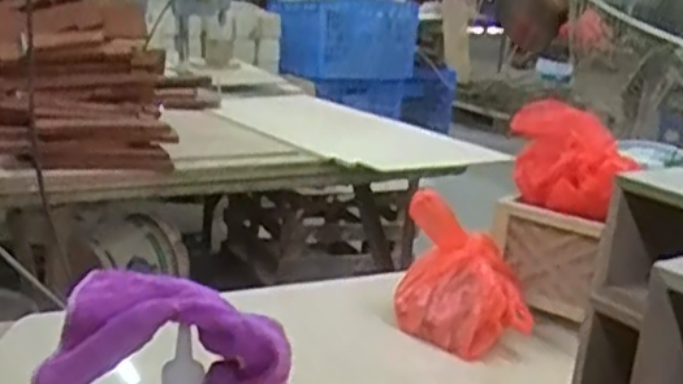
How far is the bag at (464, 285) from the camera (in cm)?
97.2
